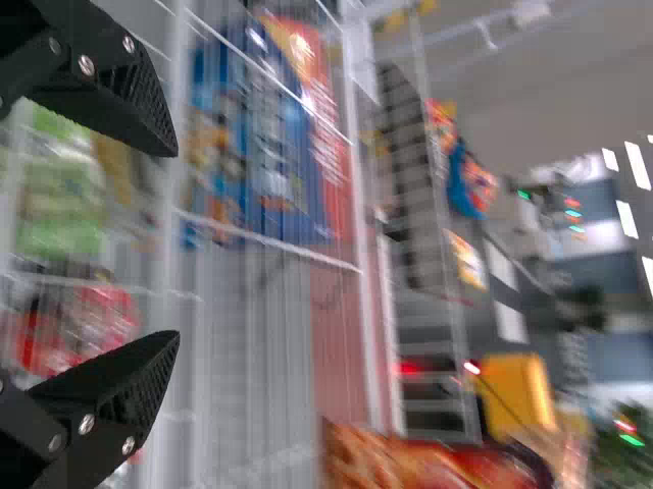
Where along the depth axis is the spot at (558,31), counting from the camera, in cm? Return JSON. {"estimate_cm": 146.6}
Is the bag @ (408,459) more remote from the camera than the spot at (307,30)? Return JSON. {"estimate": false}
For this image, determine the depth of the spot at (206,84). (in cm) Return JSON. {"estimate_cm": 45.3}
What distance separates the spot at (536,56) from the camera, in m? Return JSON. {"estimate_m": 1.539}
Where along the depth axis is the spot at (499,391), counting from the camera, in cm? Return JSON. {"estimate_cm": 290.5}
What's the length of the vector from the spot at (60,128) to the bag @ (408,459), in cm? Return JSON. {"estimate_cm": 74.8}
